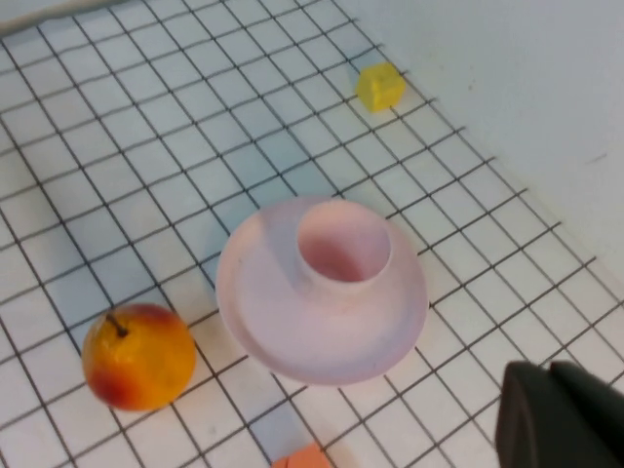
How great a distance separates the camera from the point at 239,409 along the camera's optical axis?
466 millimetres

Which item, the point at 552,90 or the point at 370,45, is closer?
the point at 552,90

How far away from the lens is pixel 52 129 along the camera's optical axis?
1.845 feet

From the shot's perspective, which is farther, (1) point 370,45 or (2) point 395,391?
(1) point 370,45

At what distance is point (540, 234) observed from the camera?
58.3 centimetres

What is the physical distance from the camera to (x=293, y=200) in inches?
21.78

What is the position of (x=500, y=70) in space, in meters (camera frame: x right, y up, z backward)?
(0.185, 0.160, -0.558)

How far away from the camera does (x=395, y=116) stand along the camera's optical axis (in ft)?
2.060

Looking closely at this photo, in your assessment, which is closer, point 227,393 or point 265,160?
point 227,393

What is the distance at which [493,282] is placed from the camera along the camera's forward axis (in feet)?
1.808

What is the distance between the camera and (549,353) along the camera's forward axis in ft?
1.723

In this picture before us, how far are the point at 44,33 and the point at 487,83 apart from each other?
17.83 inches

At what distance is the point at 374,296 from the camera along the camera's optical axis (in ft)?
1.713

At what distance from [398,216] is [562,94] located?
0.177 m

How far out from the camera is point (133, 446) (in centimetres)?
44.4

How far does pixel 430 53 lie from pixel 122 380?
44.6 centimetres

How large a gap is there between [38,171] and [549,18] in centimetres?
46.1

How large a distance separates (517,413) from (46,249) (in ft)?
1.570

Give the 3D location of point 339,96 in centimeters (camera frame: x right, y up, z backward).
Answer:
(3.8, 15.5, -63.1)

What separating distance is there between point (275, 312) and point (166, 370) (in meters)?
0.116

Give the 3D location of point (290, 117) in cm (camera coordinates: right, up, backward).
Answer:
(-1.5, 12.8, -60.9)
